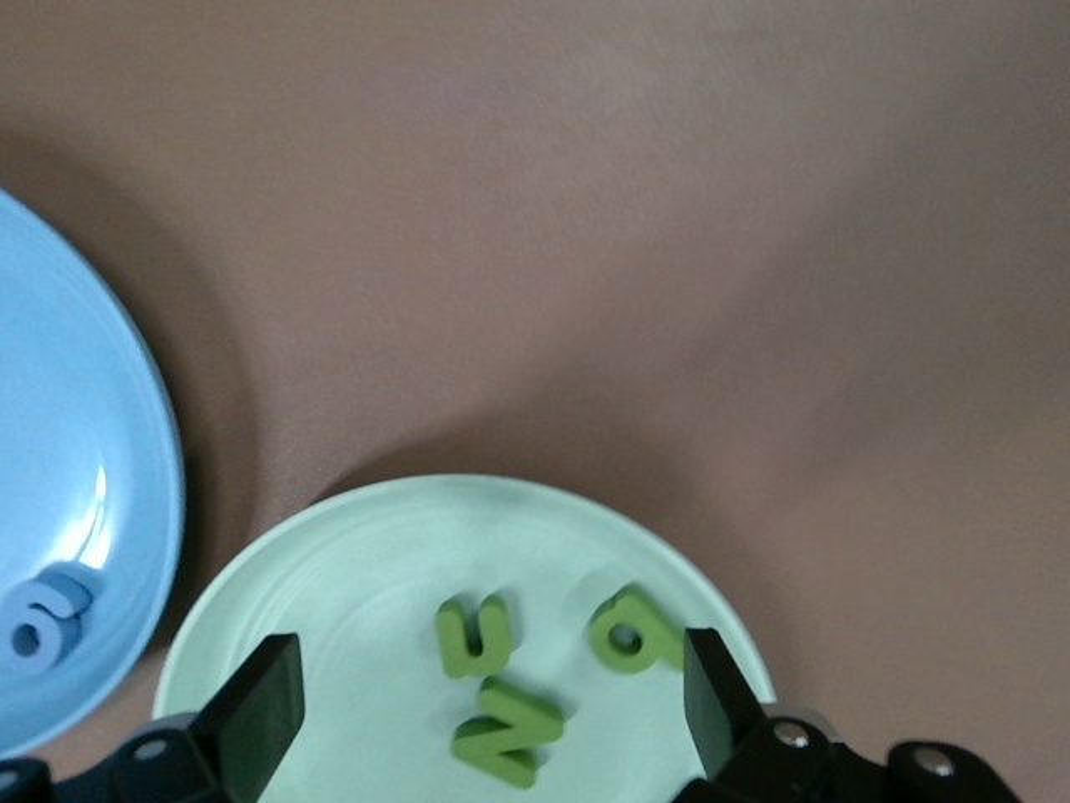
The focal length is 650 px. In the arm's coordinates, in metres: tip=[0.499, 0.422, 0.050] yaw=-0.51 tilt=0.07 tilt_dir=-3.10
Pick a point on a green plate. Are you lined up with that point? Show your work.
Green plate: at (355, 576)
Where the gripper would land: (512, 563)
Gap right in the image ≈ -0.053 m
Gap up in the image ≈ -0.004 m
Image right, in the arm's axes = (cos(yaw), sin(yaw)) = (cos(-0.51), sin(-0.51)) = (0.873, -0.488)
Image up, in the arm's axes = (-sin(yaw), cos(yaw)) = (0.488, 0.873)
Move = gap right · image right + gap up · image up = -0.053 · (0.873, -0.488) + (-0.004) · (0.488, 0.873) = (-0.048, 0.022) m
New position = tip + move = (0.499, 0.422) + (-0.048, 0.022) = (0.451, 0.444) m
Length of the move = √((-0.048)² + 0.022²) = 0.053 m
Lined up (within 0.02 m)? 0.053 ≥ 0.02, so no
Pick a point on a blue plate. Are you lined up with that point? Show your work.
Blue plate: at (91, 455)
Where the gripper would land: (512, 563)
Gap right in the image ≈ -0.140 m
Gap up in the image ≈ 0.037 m
Image right, in the arm's axes = (cos(yaw), sin(yaw)) = (cos(-0.51), sin(-0.51)) = (0.873, -0.488)
Image up, in the arm's axes = (-sin(yaw), cos(yaw)) = (0.488, 0.873)
Move = gap right · image right + gap up · image up = -0.140 · (0.873, -0.488) + 0.037 · (0.488, 0.873) = (-0.104, 0.101) m
New position = tip + move = (0.499, 0.422) + (-0.104, 0.101) = (0.395, 0.523) m
Length of the move = √((-0.104)² + 0.101²) = 0.145 m
Lined up (within 0.02 m)? 0.145 ≥ 0.02, so no
